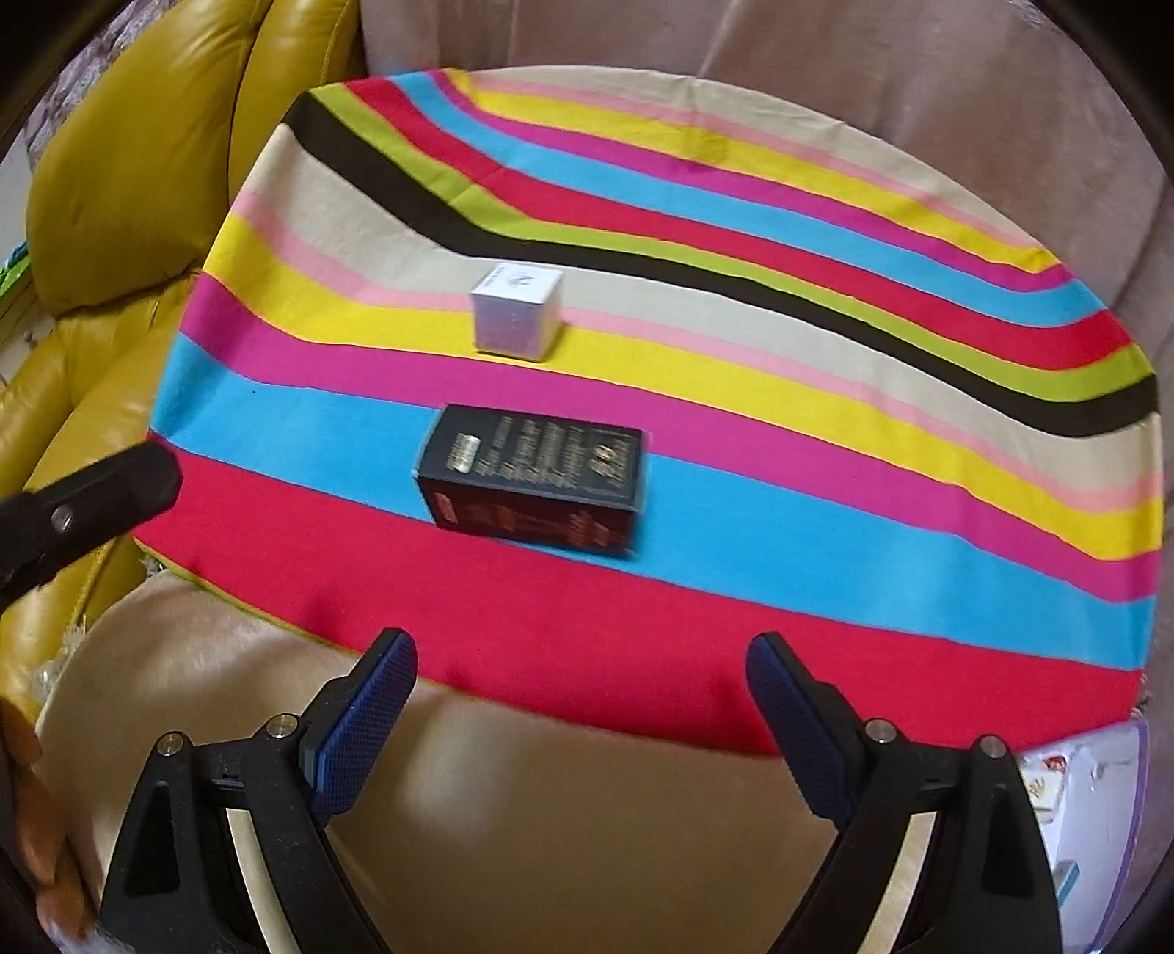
Q1. What gripper opening do I need for the dark box at pixel (536, 478)?
A1. Approx. 0.050 m.

Q2. Before I go further, how long is the dark box at pixel (536, 478)?
A2. Approx. 0.081 m.

Q3. Please identify which of the small white box at pixel (518, 312) and the dark box at pixel (536, 478) is nearest the camera.
A3. The dark box.

Q4. How far apart, point to point, are the small white box at pixel (518, 312) and the striped cloth at pixel (808, 470)?
A4. Approx. 0.171 m.

Q5. Estimate the real-world distance between the beige cushion at pixel (551, 823) and the dark box at pixel (536, 478).
A5. Approx. 0.121 m.

